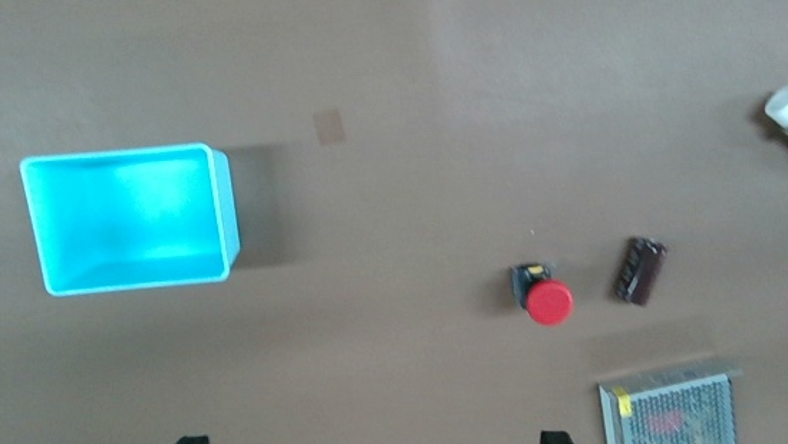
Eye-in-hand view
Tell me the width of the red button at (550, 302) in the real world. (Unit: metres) 0.039
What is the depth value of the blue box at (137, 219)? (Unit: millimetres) 504
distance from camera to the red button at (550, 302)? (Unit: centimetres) 47.1
